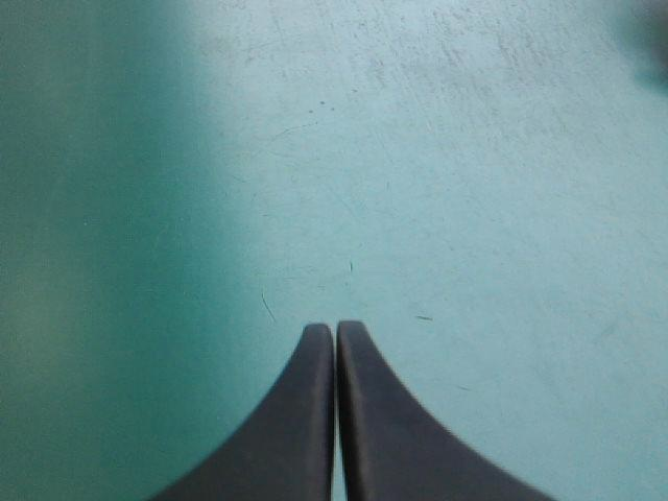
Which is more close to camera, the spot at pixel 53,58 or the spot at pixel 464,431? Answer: The spot at pixel 464,431 is closest.
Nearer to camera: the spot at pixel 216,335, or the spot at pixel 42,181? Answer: The spot at pixel 216,335 is closest.
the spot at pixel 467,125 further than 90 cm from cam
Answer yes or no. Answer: no
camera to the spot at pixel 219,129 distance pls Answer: It's roughly 37.4 cm from the lens.
